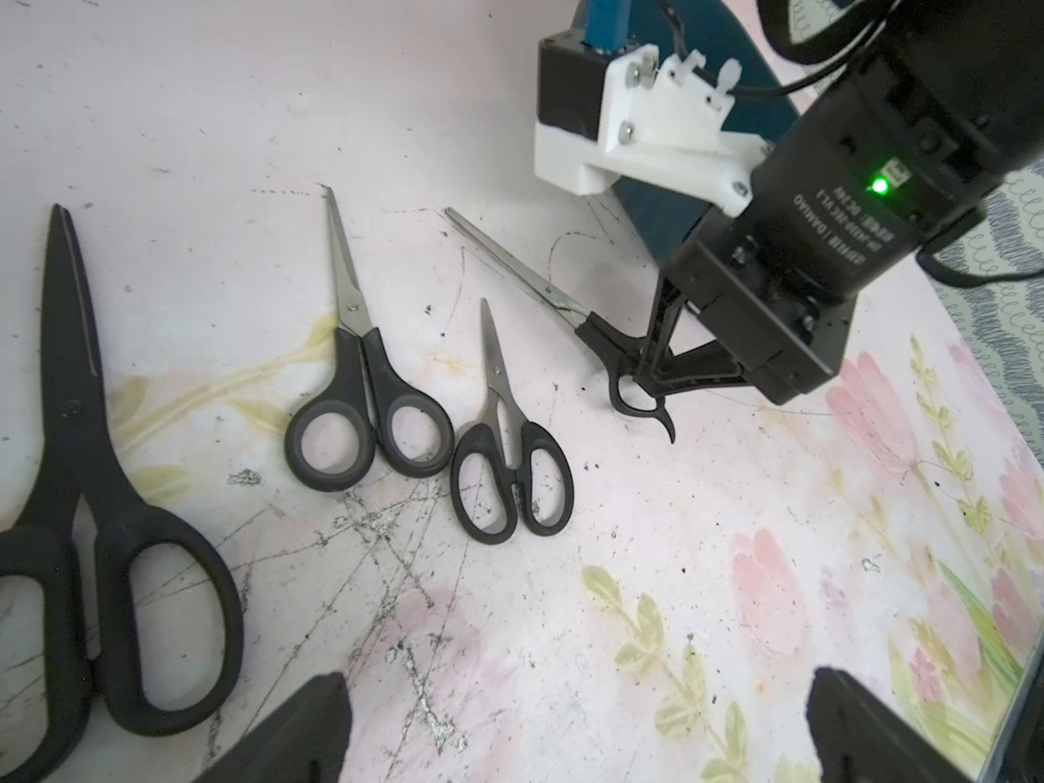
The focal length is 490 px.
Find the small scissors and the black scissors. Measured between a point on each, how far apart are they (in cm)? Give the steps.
Small scissors: pixel (483, 437), depth ≈ 22.6 cm
Black scissors: pixel (33, 549), depth ≈ 13.9 cm
Gap across the image ≈ 11.5 cm
Depth gap = 22.6 − 13.9 = 8.7 cm
Straight-line distance = √(gap across the image² + depth gap²) = √(11.5² + 8.7²) = 14.4 cm
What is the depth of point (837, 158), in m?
0.144
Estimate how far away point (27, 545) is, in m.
0.139
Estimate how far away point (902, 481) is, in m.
0.387
